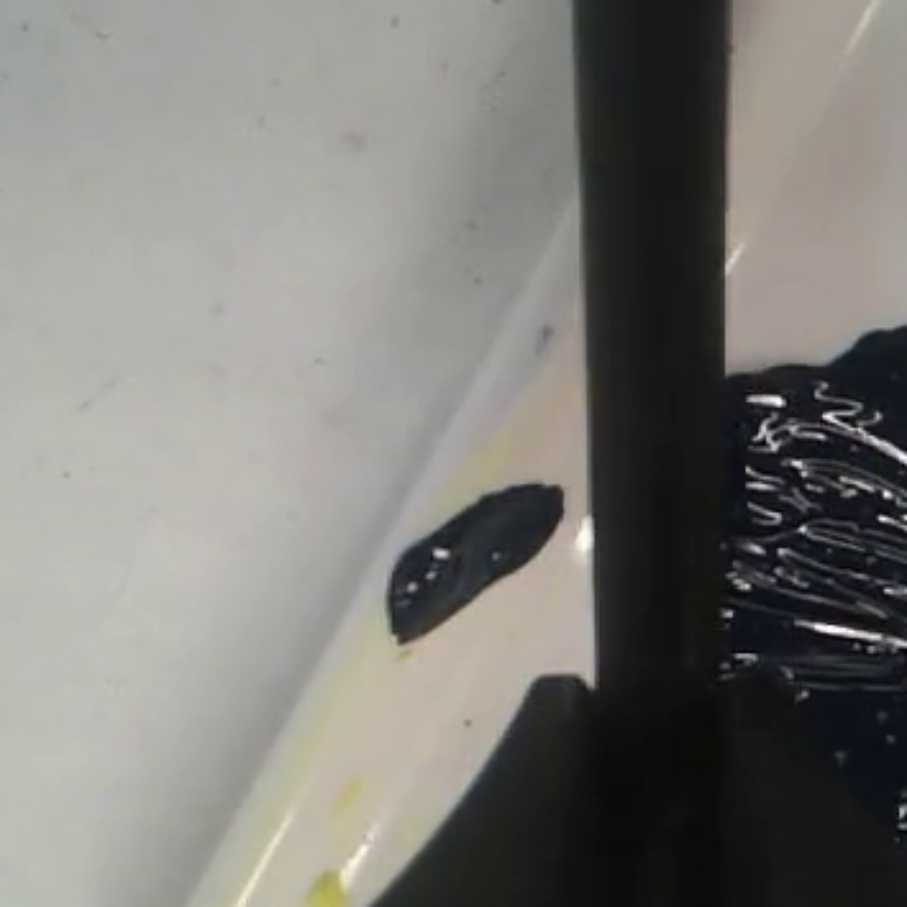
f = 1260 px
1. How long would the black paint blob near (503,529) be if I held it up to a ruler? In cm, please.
2.5 cm
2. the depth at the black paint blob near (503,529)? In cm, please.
15.1 cm
